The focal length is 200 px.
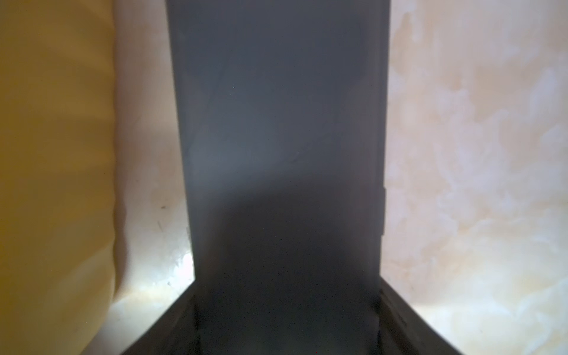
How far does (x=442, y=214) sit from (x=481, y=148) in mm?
36

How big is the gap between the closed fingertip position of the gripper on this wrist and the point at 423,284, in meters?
0.074

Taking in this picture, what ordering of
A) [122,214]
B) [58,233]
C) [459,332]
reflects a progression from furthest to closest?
1. [459,332]
2. [122,214]
3. [58,233]

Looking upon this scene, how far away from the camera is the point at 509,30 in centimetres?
9.2

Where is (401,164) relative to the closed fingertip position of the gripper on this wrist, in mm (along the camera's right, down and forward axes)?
(56, -55, 2)

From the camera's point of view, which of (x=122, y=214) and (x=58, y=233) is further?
(x=122, y=214)

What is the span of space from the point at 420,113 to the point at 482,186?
4.9 cm

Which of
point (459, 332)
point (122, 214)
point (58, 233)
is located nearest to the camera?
point (58, 233)

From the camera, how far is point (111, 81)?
0.081 metres

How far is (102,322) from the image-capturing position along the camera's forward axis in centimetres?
9.5

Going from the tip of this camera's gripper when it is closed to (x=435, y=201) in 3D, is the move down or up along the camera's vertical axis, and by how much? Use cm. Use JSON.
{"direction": "up", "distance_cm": 3.8}

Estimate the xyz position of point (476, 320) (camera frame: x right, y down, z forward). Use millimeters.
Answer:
(107, 76, 111)

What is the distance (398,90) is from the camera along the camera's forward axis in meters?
0.093

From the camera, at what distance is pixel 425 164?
0.322 ft

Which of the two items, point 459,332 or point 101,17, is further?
point 459,332

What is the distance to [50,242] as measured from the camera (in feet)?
0.217

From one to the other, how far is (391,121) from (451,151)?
0.035 meters

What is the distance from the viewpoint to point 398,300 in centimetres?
7.7

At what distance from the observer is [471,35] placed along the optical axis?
9.1cm

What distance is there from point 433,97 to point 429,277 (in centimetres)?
8.6

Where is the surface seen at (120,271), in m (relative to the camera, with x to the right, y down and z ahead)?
(-0.078, 0.043, 0.094)

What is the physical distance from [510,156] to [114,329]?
21.3 cm

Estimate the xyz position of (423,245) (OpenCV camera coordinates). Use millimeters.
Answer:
(72, 35, 104)

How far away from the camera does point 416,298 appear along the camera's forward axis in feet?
0.351

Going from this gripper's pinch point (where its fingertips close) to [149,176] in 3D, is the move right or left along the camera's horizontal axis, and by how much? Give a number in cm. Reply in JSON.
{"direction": "left", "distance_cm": 6.1}
